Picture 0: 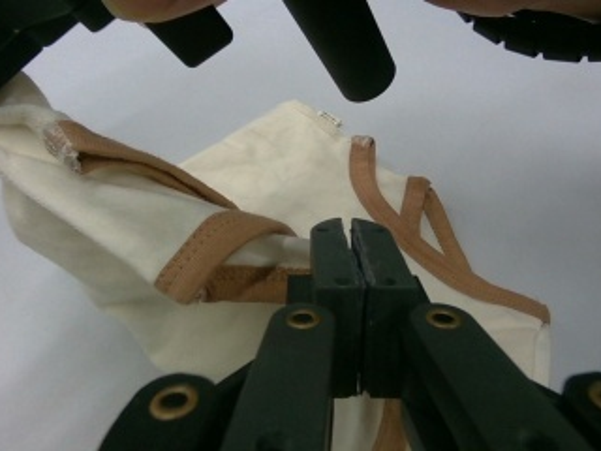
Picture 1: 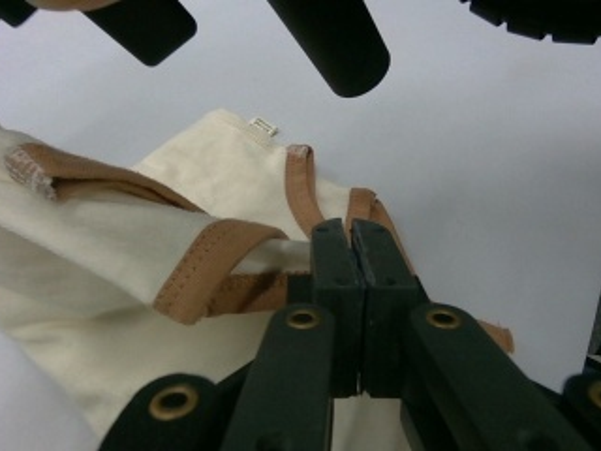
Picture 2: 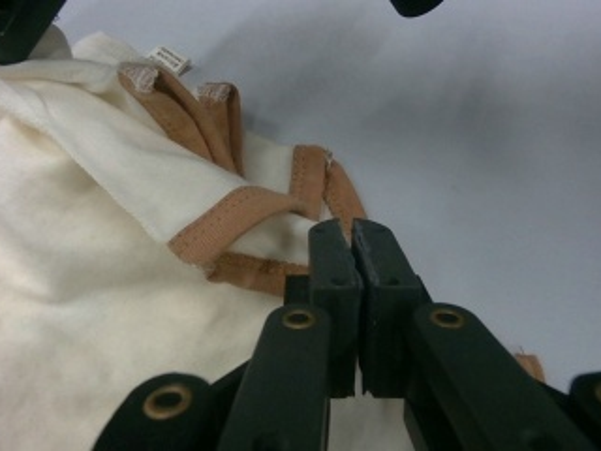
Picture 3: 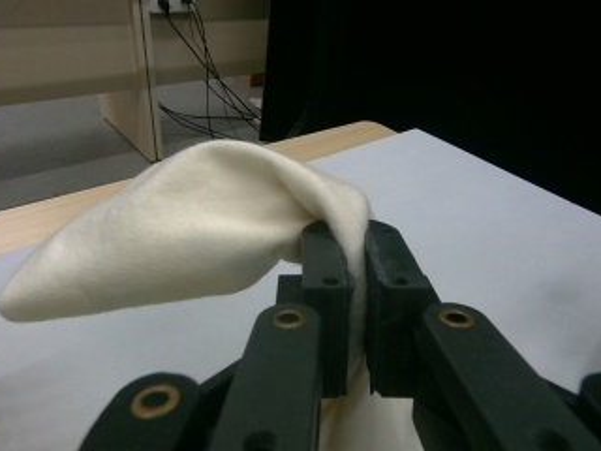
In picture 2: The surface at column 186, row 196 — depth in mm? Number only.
100
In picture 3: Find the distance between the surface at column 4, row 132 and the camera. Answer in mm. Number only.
1930
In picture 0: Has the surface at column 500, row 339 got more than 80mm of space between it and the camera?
yes
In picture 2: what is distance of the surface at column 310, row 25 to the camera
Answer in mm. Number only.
200
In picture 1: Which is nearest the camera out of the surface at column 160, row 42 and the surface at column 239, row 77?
surface at column 160, row 42
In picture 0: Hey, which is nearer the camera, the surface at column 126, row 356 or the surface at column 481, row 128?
surface at column 126, row 356
